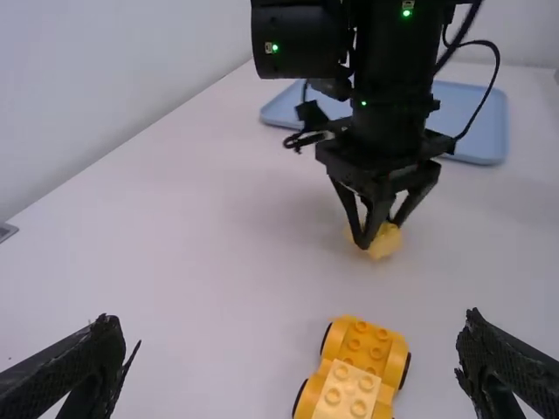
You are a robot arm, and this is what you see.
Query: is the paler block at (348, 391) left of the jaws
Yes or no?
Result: no
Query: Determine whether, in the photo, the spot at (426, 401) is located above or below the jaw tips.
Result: below
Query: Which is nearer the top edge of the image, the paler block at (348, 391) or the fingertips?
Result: the fingertips
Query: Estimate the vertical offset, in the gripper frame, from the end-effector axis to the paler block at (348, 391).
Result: down 115 mm
